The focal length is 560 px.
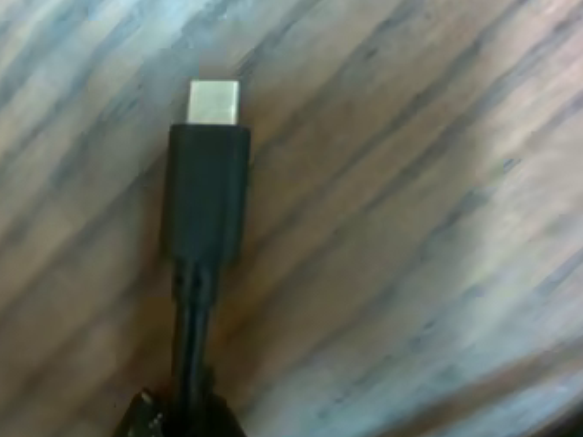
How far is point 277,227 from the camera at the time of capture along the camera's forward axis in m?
0.09

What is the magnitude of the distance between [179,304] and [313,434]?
0.04 meters

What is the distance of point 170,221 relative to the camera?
85 millimetres

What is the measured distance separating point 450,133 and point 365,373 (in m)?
0.04

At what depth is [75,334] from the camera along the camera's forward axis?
0.303 feet

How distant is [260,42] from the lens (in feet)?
0.29

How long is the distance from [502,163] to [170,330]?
0.06m

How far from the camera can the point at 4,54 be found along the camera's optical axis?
83 millimetres

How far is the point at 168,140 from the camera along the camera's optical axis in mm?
85

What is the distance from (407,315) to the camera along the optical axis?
0.10 m

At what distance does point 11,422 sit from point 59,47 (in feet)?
0.22

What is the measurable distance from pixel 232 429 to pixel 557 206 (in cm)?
6.3

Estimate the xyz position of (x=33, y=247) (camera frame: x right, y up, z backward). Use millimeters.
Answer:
(-43, -5, -89)

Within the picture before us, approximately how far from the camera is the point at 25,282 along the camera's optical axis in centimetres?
9.0

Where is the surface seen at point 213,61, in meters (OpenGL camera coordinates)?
(-0.012, 0.025, -0.088)

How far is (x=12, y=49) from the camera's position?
0.08 metres

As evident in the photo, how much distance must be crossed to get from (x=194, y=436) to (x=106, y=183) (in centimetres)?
4.2

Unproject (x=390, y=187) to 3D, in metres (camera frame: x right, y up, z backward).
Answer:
(0.015, 0.005, -0.095)
